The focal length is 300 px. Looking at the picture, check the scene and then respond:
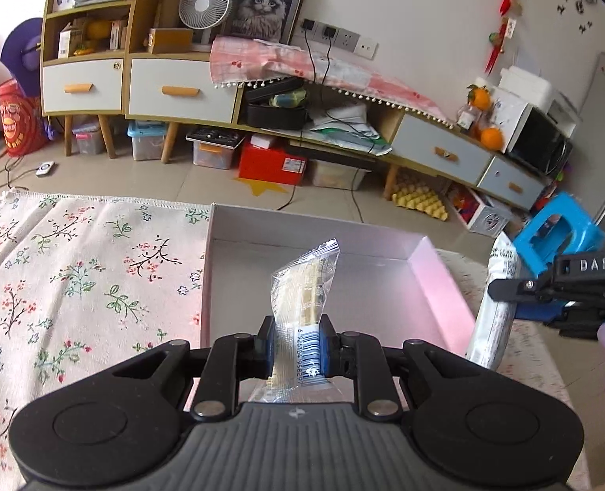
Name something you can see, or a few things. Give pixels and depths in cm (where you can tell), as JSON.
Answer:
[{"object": "blue stool", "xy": [558, 238]}, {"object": "floral cloth", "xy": [81, 286], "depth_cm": 20.3}, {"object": "open pink box", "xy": [442, 288], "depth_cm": 30.3}, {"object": "silver packet", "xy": [493, 305], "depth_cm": 18.9}]

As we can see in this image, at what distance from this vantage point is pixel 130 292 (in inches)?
8.61

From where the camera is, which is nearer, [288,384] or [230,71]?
[288,384]

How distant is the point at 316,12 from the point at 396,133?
0.568m

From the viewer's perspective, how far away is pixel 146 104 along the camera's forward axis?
0.780 meters

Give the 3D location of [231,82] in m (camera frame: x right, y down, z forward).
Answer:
(-0.211, -0.498, 0.777)

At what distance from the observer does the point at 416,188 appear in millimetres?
1272

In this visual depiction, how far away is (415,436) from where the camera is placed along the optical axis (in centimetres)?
4.8

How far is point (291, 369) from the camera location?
12.4cm

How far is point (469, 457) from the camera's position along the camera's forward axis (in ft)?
0.125

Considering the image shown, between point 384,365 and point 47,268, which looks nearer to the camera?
point 384,365

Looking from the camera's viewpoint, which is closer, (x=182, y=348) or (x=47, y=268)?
(x=182, y=348)

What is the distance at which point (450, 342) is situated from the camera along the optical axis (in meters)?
0.275

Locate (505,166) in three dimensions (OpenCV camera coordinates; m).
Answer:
(0.904, -0.361, 1.049)

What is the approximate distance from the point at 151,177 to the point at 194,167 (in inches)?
6.69

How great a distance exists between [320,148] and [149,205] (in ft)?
2.519

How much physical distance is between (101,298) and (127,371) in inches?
7.01

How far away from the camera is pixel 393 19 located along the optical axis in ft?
2.882
